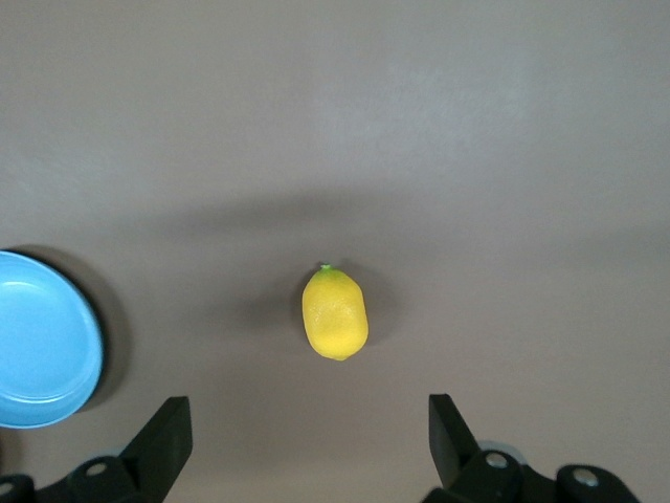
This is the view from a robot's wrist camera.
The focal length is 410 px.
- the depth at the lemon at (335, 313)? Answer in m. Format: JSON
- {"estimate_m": 0.366}
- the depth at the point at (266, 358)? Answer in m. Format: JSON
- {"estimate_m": 0.439}
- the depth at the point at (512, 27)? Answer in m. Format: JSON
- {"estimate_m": 0.357}
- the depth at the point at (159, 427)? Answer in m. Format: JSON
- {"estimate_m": 0.124}
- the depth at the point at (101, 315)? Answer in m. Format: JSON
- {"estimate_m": 0.438}
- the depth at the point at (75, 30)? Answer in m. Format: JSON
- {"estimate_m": 0.378}
